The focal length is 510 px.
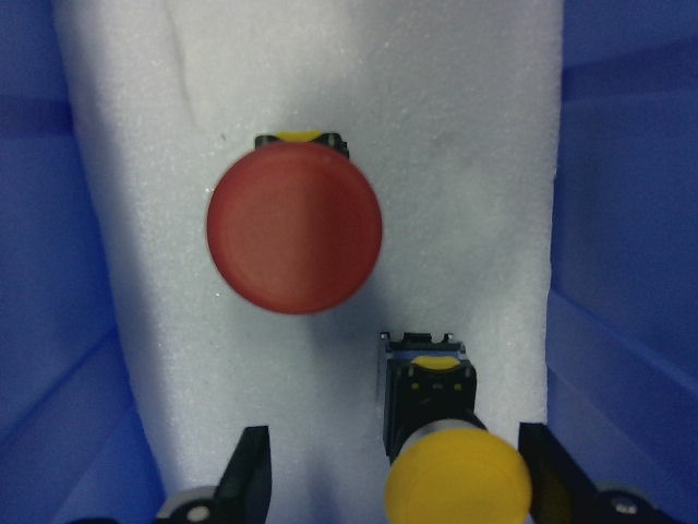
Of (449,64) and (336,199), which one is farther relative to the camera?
(449,64)

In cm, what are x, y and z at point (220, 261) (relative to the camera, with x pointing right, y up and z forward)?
(-2.8, 0.1, 10.8)

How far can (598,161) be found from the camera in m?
0.163

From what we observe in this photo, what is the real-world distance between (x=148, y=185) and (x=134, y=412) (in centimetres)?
8.9

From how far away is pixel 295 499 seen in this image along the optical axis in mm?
213

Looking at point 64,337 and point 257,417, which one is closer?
point 64,337

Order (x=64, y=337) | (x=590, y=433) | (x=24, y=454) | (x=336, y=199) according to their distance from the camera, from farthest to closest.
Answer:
(x=590, y=433) → (x=64, y=337) → (x=24, y=454) → (x=336, y=199)

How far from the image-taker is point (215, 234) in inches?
4.20

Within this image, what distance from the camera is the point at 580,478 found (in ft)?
0.383

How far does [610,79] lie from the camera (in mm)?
153

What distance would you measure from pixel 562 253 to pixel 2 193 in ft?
0.594

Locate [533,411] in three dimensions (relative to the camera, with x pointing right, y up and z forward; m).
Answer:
(0.076, -0.061, 0.211)

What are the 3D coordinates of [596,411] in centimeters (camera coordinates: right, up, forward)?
(8.3, -5.0, 17.3)

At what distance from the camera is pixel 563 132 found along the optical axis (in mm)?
182

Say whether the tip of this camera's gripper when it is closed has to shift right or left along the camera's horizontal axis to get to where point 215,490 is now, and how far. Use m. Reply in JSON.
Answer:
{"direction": "left", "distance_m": 0.044}

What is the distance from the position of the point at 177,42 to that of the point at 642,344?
174mm

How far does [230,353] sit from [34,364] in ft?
0.221

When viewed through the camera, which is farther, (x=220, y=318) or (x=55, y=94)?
(x=220, y=318)

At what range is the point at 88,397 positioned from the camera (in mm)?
168

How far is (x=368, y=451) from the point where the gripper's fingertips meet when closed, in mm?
54

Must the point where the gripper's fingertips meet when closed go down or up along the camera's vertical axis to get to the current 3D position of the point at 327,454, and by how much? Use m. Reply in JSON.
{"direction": "down", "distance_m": 0.021}

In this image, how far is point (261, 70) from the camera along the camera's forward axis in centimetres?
17.2

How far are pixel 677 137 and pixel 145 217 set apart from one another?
0.165 m

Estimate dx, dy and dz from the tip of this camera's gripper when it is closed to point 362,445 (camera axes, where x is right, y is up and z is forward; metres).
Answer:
(-0.008, -0.018, 0.049)

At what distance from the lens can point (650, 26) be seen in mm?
134

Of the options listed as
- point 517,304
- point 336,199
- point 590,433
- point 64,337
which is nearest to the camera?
point 336,199
